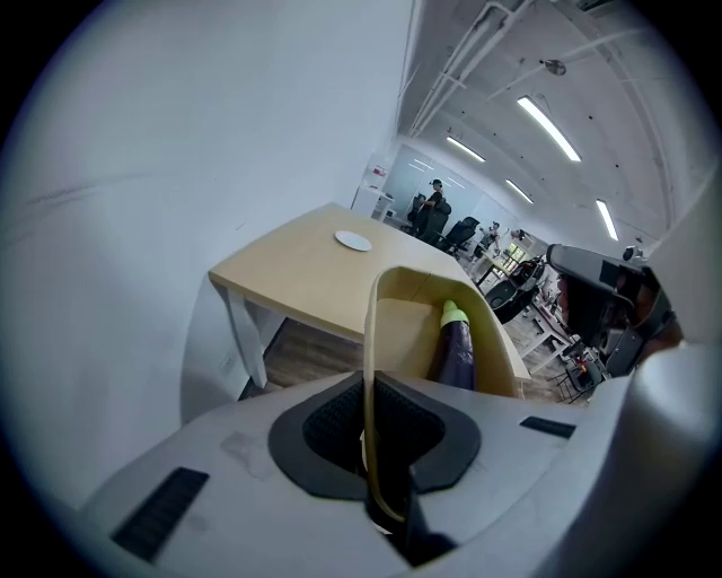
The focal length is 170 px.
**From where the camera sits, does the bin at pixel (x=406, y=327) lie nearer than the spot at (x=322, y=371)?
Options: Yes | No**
Yes

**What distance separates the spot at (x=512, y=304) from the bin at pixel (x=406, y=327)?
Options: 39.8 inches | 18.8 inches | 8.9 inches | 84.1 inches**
84.1 inches

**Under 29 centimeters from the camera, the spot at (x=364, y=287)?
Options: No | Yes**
No

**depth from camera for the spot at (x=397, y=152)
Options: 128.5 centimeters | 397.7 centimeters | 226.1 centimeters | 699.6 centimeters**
397.7 centimeters

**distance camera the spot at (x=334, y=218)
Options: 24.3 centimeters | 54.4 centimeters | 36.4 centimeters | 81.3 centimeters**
81.3 centimeters

